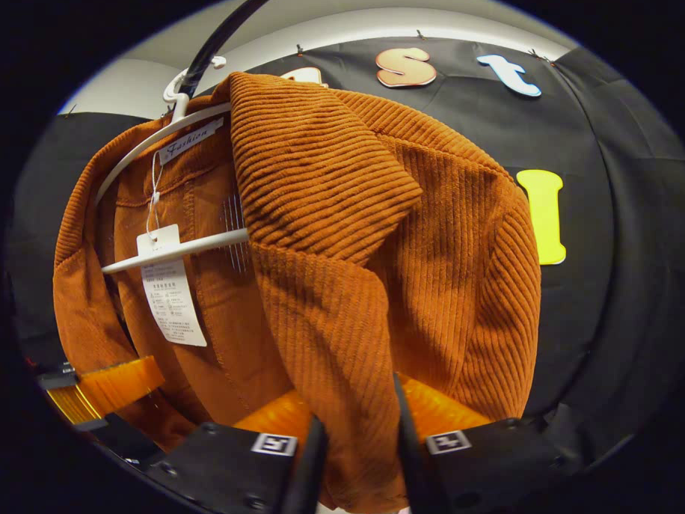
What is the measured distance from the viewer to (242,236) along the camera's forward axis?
0.342ft

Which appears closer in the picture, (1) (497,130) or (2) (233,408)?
(2) (233,408)

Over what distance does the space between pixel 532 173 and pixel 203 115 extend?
0.680 m

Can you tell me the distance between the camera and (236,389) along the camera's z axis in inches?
5.13

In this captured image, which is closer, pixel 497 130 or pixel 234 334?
pixel 234 334

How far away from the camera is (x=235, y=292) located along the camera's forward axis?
125mm

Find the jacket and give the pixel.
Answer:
[357,275]

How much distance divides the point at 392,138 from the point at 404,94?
65.2cm

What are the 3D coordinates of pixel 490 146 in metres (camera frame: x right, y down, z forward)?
(0.378, -0.335, 0.467)

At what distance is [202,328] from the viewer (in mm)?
126

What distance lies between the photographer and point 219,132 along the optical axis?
10.5 cm

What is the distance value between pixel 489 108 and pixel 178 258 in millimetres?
773

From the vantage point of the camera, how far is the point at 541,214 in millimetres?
438

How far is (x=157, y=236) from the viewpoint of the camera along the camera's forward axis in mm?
115

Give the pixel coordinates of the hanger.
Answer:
[179,250]

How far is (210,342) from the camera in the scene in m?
0.127

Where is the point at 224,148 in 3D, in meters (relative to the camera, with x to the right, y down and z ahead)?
(-0.067, -0.070, 0.109)

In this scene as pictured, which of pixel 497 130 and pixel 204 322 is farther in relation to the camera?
pixel 497 130

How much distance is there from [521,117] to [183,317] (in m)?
0.850
